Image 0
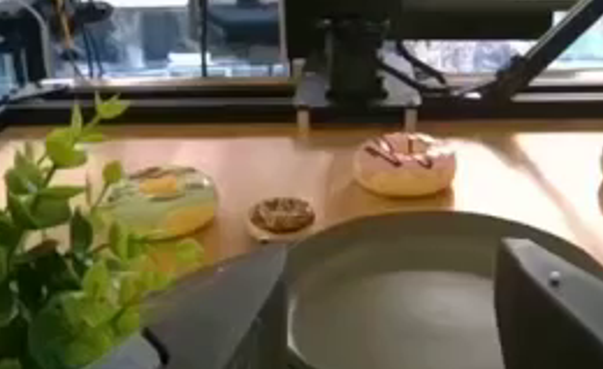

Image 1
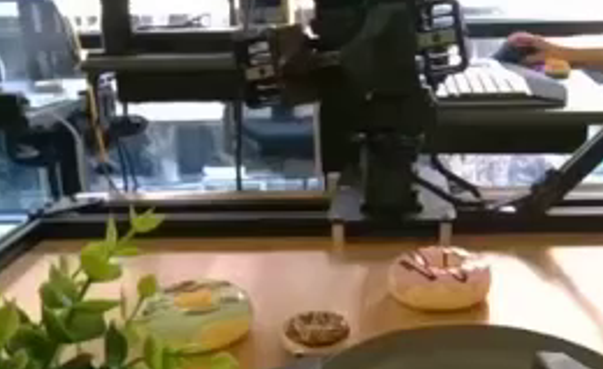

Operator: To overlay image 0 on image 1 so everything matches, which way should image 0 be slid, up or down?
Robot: Down
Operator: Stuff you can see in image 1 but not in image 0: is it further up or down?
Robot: Up
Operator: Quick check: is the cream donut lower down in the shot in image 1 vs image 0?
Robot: Yes
